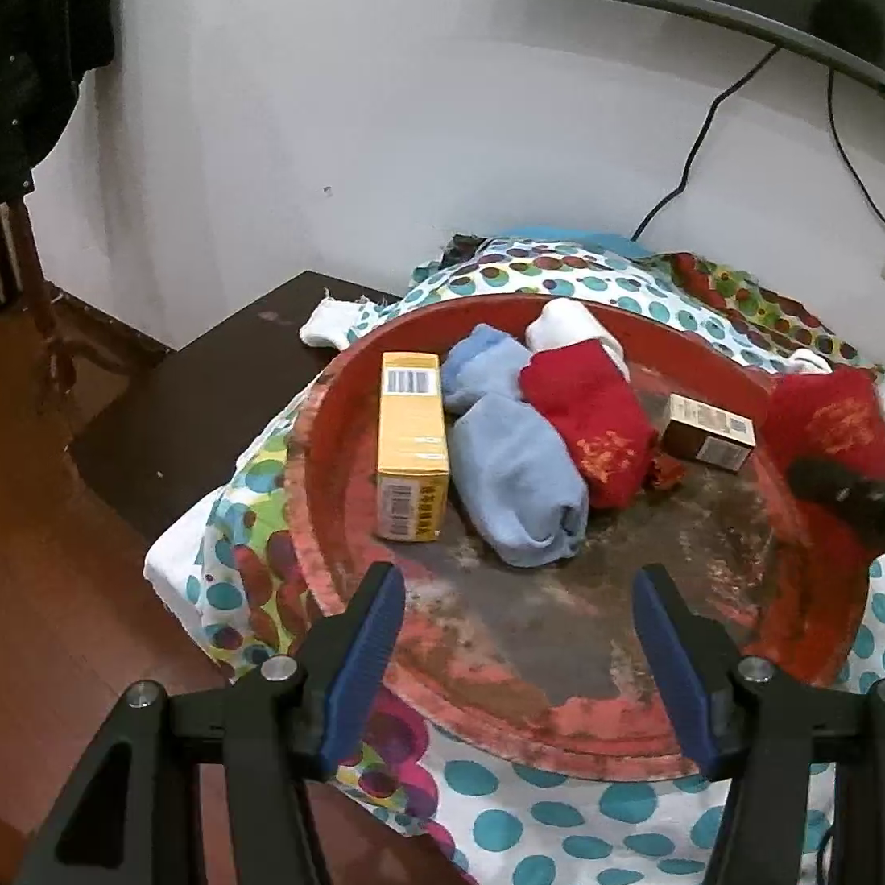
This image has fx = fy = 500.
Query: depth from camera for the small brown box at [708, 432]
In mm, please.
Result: 296 mm, roughly.
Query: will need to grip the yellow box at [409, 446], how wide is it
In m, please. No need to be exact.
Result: 0.03 m
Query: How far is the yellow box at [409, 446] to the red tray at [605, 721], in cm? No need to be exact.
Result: Just about 15 cm.
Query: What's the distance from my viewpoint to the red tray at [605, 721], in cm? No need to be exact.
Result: I'd estimate 18 cm.
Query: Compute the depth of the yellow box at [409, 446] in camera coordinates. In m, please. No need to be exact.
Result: It's 0.21 m away.
